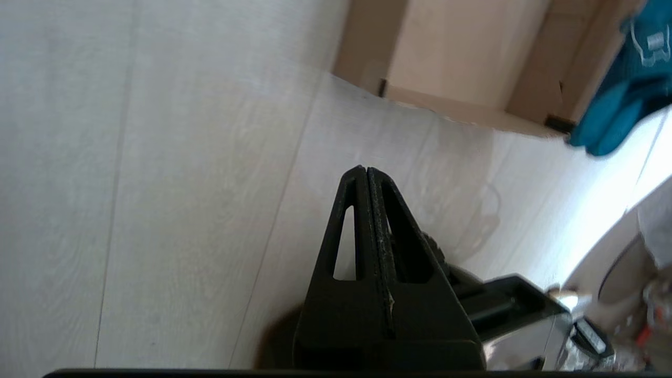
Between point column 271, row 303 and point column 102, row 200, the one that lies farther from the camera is point column 271, row 303.
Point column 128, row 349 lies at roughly 18.9 inches from the camera.
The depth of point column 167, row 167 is 14.5 inches.
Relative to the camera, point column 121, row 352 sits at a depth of 18.7 inches.
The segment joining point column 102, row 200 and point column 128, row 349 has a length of 9.8 inches.
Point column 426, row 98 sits 16.3 inches from the camera.
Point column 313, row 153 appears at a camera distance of 17.1 inches.
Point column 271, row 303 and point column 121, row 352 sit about 8.5 inches from each other.
